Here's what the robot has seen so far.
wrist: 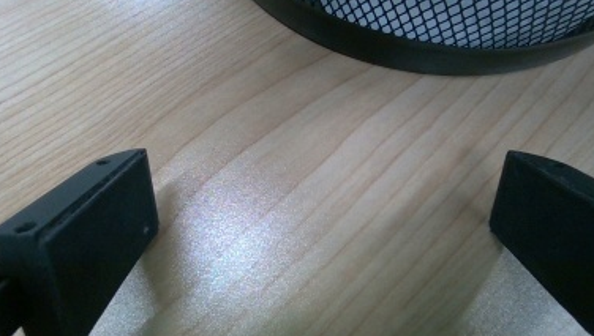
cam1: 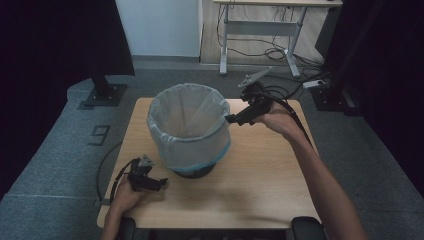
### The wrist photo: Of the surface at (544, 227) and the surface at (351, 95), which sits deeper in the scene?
the surface at (351, 95)

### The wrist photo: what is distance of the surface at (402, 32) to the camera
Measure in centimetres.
approx. 14.7 centimetres

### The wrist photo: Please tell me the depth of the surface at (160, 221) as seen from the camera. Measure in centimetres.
approx. 12.7 centimetres

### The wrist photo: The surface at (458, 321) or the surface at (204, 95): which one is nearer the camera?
the surface at (458, 321)

